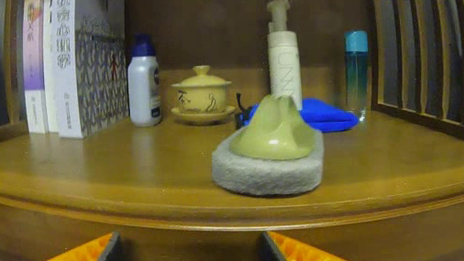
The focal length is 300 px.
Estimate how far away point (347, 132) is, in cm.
31.2
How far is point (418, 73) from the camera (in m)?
0.31
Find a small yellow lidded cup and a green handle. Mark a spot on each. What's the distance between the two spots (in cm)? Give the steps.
Small yellow lidded cup: pixel (202, 91), depth ≈ 38.9 cm
Green handle: pixel (274, 132), depth ≈ 18.8 cm
Offset in the image plane ≈ 6.1 cm
Depth offset = 38.9 − 18.8 = 20.1 cm
Straight-line distance = √(offset in the image plane² + depth offset²) = √(6.1² + 20.1²) = 21.0 cm
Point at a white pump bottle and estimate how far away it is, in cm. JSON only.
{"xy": [283, 59], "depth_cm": 40.8}
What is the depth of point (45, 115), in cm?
36.6
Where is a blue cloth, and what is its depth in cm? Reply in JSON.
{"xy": [329, 114], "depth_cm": 33.6}
